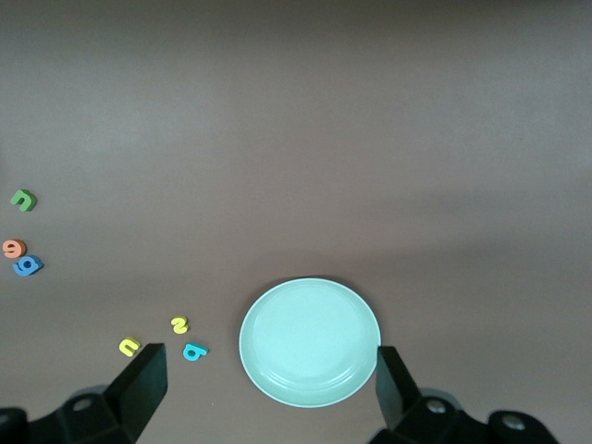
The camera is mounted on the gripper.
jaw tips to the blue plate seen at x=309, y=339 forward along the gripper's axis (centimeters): 34.0
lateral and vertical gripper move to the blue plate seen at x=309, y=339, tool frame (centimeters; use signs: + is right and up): (3.0, -14.9)
